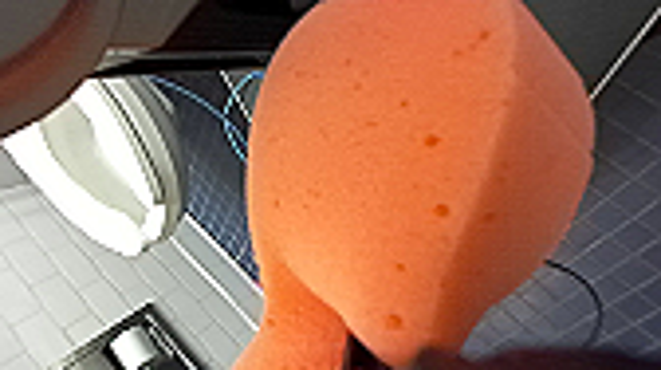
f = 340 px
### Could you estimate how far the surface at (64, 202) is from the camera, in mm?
It's 859mm away.

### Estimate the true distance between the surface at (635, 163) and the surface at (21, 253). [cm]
Around 162.2cm, point to point.

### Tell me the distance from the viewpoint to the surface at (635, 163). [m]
The depth is 0.573m.

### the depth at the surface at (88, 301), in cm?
Approximately 107.2cm.

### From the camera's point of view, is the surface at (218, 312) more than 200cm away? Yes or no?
no

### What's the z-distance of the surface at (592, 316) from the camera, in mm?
Approximately 689mm.

